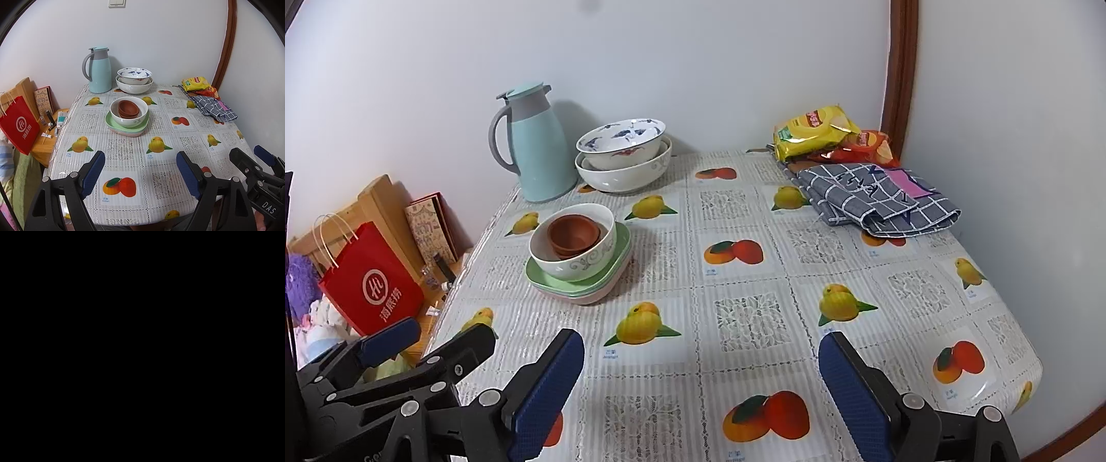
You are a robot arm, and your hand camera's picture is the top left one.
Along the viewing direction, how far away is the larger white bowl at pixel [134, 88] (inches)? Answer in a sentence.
The larger white bowl at pixel [134, 88] lies at roughly 18.8 inches from the camera.
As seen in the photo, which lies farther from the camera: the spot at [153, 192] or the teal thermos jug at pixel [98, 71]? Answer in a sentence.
Between the spot at [153, 192] and the teal thermos jug at pixel [98, 71], the object deeper in the scene is the teal thermos jug at pixel [98, 71].
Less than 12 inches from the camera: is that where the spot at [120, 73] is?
nope
